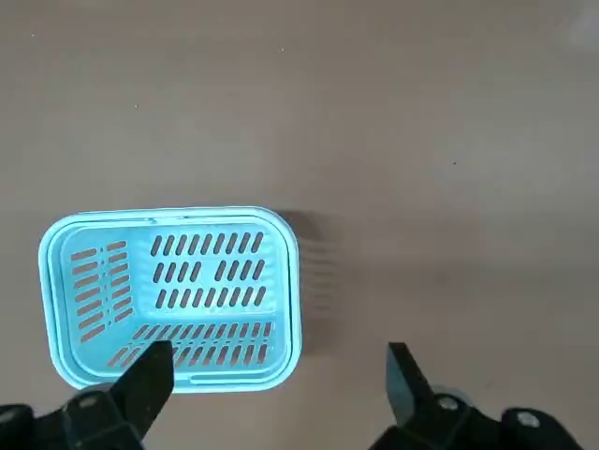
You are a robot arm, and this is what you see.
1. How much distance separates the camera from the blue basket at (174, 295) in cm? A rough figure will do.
63
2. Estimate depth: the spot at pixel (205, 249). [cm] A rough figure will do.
62
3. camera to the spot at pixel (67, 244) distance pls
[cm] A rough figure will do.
46
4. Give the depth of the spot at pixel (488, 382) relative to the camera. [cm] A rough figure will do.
64
